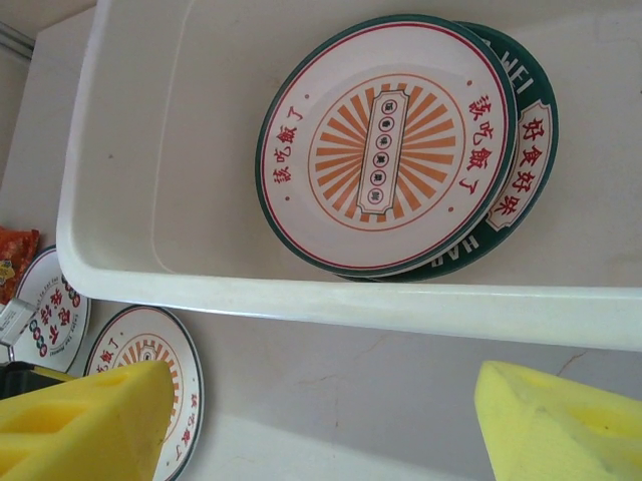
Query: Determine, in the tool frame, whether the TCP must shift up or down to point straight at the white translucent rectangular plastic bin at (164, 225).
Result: Down.
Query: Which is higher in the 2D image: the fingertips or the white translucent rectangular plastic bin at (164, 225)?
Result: The white translucent rectangular plastic bin at (164, 225).
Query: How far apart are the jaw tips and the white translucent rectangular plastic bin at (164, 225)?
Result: 184 mm.
